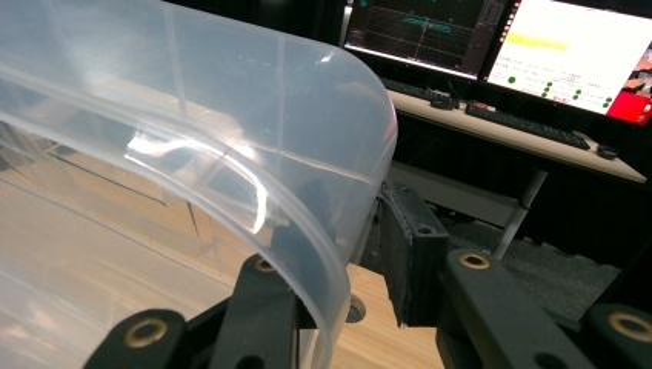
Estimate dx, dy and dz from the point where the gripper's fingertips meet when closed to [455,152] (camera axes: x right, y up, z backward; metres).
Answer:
(0.726, 0.184, -1.766)

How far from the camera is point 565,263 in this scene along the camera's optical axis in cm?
189.2

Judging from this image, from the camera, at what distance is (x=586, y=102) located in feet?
4.413

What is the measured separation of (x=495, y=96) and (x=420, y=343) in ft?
4.602

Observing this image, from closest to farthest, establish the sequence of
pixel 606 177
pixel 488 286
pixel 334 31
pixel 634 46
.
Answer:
pixel 488 286 → pixel 606 177 → pixel 634 46 → pixel 334 31

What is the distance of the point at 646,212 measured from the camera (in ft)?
5.757

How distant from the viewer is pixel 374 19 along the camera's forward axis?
5.051 feet

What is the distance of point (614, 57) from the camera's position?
1260mm

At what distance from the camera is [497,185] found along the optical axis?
6.106 ft

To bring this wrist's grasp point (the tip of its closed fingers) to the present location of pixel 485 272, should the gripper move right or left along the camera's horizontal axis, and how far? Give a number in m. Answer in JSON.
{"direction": "right", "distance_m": 0.022}

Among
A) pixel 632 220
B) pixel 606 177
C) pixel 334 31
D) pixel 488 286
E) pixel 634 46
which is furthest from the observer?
pixel 632 220

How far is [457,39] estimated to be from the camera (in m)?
1.458

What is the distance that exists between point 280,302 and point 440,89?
165.8 centimetres

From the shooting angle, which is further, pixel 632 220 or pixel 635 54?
pixel 632 220

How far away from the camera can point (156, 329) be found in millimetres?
52

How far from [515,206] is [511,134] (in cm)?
56.5

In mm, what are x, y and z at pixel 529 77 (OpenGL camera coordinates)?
(848, 444, -1378)

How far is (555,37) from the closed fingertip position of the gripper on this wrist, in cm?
159.0

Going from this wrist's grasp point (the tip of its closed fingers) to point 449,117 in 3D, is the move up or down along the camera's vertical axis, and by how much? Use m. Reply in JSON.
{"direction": "up", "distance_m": 0.240}

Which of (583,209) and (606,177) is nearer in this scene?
(606,177)

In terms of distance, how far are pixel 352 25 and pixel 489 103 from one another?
2.392 ft

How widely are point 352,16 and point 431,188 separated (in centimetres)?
91.2

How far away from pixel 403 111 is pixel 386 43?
63.6 centimetres

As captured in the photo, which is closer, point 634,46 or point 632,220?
point 634,46

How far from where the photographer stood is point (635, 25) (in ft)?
3.960

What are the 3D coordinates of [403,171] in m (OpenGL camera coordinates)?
(0.396, 0.066, -1.693)

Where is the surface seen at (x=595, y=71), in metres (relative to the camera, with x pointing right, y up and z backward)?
(1.055, 0.441, -1.294)
